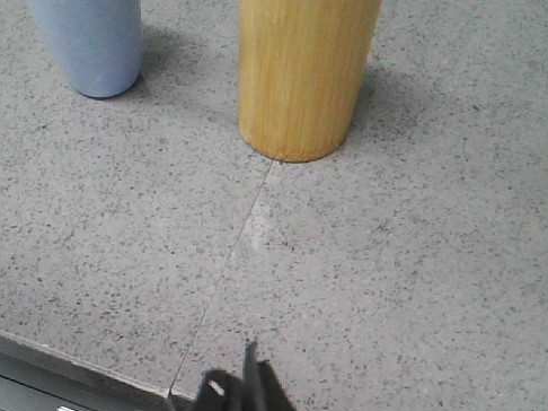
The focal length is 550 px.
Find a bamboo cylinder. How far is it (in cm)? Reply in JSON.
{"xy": [302, 47], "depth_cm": 30.6}
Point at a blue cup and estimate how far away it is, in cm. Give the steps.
Location: (94, 36)
Opposite edges: (50, 49), (141, 49)
Apparent size = 141 − 50 = 91 px
Real size ≈ 6.2 cm
Depth = focal length × real size / apparent size = 550 × 6.2 / 91 = 37.5 cm
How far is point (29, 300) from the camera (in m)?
0.328
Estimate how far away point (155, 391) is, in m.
0.301
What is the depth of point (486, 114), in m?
0.408
